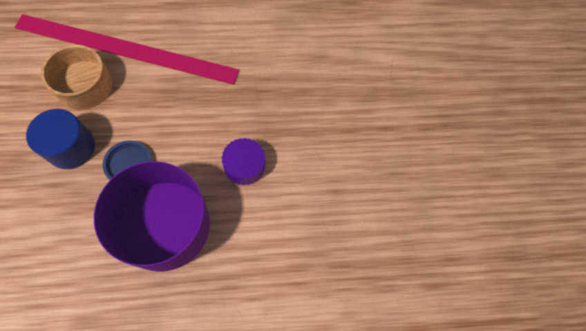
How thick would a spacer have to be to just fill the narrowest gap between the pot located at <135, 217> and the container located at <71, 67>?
12.5cm
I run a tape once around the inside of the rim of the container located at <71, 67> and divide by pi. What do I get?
6.3cm
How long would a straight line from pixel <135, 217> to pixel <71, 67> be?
21.5cm
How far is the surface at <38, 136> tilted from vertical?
90 deg
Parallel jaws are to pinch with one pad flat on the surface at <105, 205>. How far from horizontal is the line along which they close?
1 deg
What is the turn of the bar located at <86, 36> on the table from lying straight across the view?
15 deg
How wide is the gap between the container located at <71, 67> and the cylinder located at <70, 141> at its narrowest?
2.1cm
